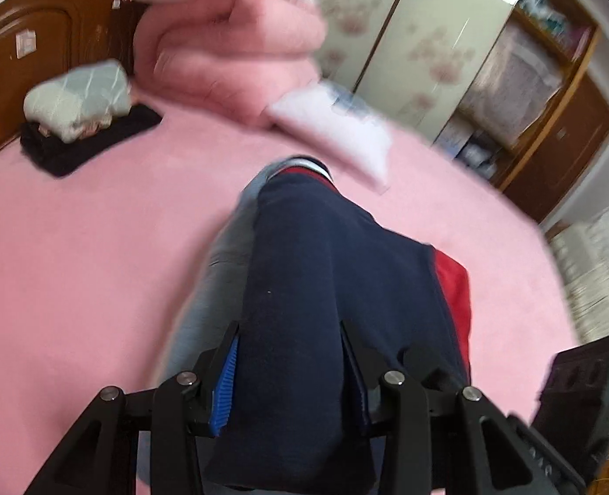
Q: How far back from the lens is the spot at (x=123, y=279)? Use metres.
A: Approximately 0.379 m
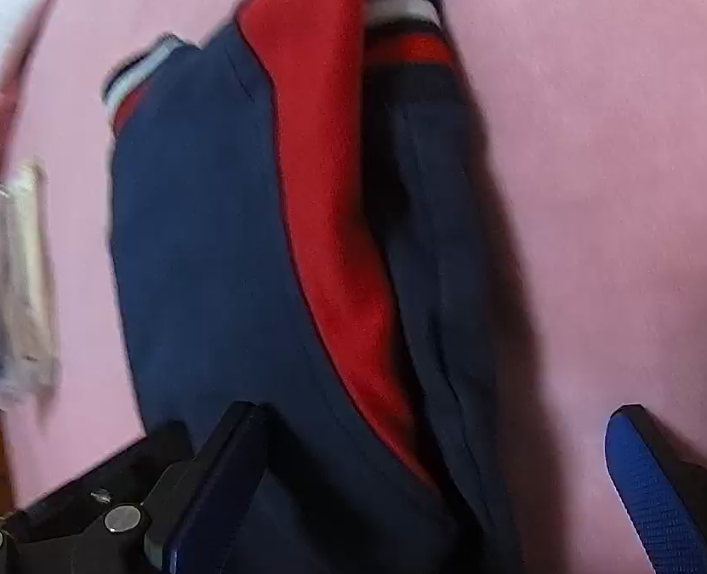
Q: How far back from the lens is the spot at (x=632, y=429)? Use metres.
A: Approximately 0.097 m
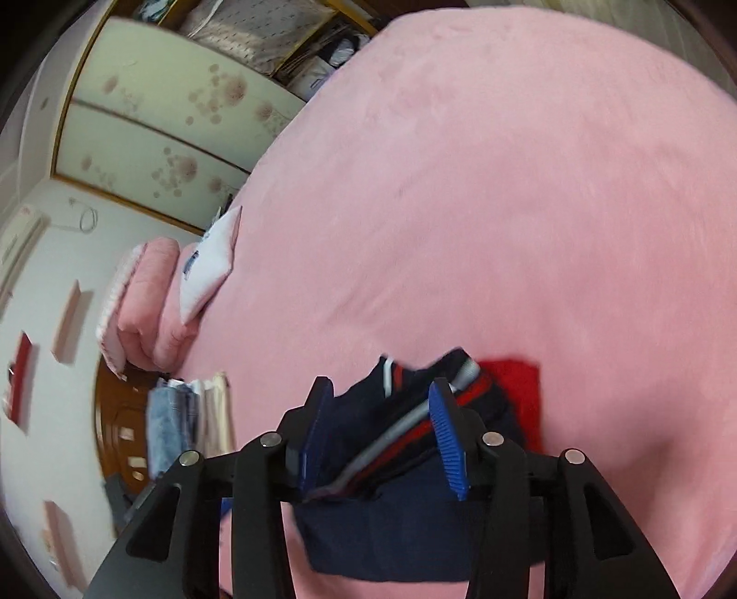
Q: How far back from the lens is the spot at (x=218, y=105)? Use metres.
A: Approximately 1.635 m
